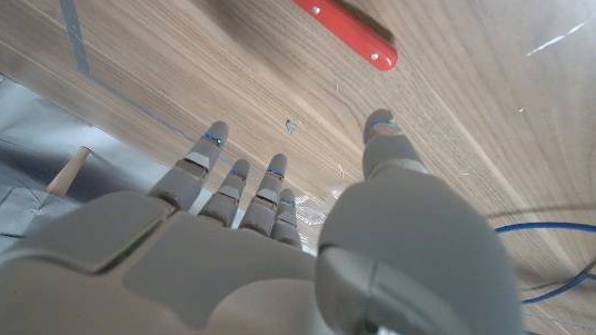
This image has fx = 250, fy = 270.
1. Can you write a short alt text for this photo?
A grey robotic hand reaches over a wood-grain surface with several items lying around it.
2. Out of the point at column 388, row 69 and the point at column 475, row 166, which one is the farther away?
The point at column 475, row 166 is more distant.
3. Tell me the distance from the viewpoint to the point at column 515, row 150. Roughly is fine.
About 23 cm.
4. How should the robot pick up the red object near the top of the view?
It should grip the red part gently but firmly and keep clear of the end that is out of view, in case it is sharp.
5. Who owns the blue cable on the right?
The photo doesn't show who owns the cable, so I can't tell.
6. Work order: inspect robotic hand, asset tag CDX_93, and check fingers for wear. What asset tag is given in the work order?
CDX_93
